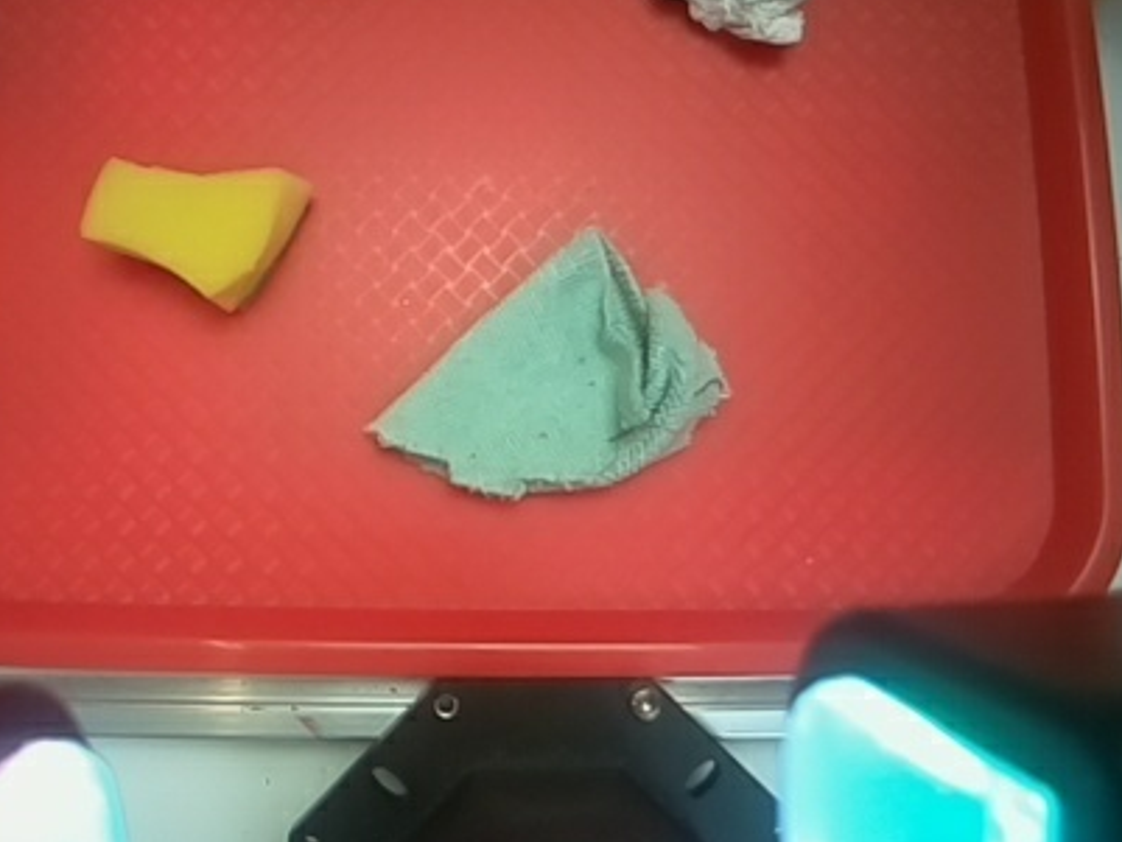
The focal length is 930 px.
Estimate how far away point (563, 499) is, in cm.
29.1
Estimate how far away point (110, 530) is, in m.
0.287
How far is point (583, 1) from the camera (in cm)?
30.5
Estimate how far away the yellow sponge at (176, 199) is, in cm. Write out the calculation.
Physical size ≈ 5.7 cm
Edge pixels: (107, 164), (281, 254)
Apparent size = √((281 - 107)² + (254 - 164)²) = 196 px
Depth = focal length × physical size / apparent size = 930 × 5.7 / 196 = 27.0 cm
